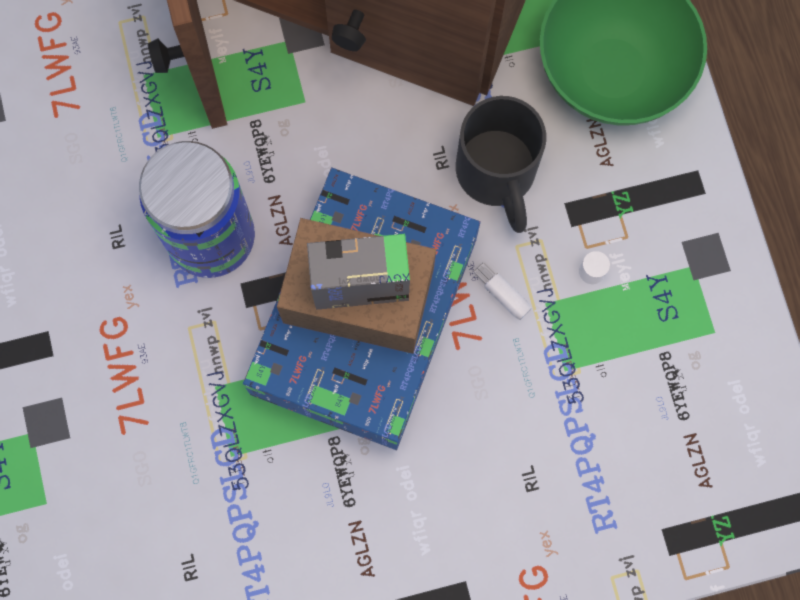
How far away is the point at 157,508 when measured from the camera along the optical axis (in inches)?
41.74

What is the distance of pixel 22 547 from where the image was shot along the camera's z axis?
105.2 centimetres

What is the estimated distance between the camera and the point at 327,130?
3.717 feet

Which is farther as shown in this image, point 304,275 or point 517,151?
point 517,151

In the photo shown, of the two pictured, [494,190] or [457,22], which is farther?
[494,190]

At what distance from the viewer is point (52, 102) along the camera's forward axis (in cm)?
113.7

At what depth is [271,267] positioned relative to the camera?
1.105 meters

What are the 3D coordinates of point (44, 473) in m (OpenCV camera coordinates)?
(-0.289, 0.141, 1.066)

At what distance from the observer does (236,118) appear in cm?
113.5

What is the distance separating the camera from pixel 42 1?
1158 mm

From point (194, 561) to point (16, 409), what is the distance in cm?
19.4

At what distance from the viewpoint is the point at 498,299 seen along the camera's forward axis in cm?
109.2

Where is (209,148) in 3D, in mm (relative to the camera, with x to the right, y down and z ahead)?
(-142, -113, 979)

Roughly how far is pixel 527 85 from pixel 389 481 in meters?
0.363

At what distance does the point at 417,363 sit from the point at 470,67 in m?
0.244

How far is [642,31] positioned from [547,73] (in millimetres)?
117

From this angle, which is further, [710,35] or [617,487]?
[710,35]
